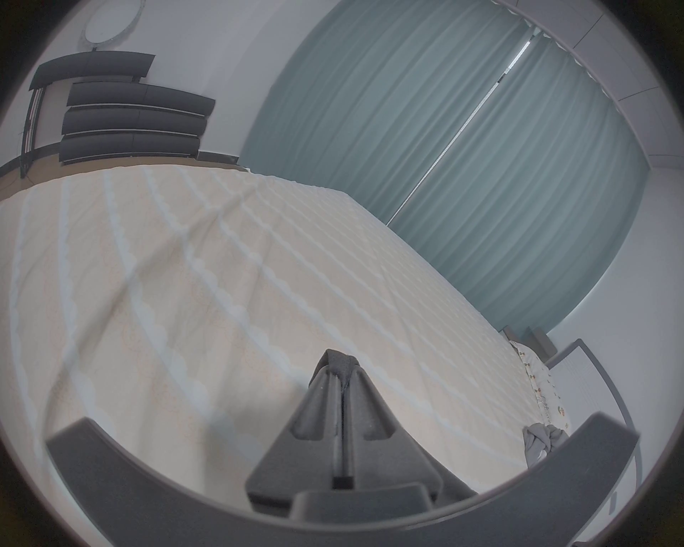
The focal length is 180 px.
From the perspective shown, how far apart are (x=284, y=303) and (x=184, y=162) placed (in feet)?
5.954

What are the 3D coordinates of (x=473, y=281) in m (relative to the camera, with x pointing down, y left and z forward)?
(0.062, -0.965, 1.166)

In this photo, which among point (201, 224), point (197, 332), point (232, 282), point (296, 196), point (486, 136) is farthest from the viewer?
point (486, 136)

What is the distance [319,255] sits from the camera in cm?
34.4

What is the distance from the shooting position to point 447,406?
0.227 m

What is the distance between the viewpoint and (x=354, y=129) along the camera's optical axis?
1132mm

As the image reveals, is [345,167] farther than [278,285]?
Yes

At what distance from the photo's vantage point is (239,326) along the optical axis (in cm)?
16.0

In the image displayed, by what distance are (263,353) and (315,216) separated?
404 mm

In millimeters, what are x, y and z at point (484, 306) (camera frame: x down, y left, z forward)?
(258, -1097, 1182)

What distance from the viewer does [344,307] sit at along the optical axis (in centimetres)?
27.3

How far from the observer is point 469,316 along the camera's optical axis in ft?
2.319

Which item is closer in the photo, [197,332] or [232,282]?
[197,332]

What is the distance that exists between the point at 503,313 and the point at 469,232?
71.5 cm

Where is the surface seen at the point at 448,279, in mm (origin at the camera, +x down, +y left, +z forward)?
(44, -783, 1230)

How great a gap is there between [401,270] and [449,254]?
851 millimetres

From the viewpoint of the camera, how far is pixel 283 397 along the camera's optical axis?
0.135 meters

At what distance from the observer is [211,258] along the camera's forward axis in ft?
0.628

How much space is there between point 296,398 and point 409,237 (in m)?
1.283

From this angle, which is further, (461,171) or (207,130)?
(207,130)

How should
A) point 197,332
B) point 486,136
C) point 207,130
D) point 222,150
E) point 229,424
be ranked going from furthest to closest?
point 222,150 > point 207,130 > point 486,136 > point 197,332 > point 229,424

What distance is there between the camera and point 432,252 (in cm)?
122.3

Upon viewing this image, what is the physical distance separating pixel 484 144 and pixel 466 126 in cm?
16.3
